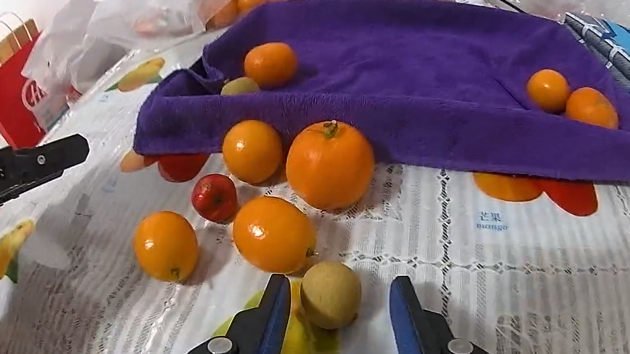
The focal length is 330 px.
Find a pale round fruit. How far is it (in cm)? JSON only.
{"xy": [328, 286], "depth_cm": 11.6}
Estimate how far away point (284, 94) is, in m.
0.169
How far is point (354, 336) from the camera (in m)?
0.121
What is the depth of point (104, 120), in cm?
25.7
